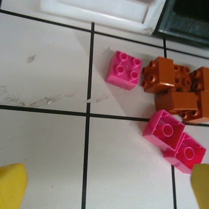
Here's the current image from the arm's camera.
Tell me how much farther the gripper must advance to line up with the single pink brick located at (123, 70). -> Approximately 11.1 centimetres.
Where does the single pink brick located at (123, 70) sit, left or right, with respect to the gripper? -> Right.
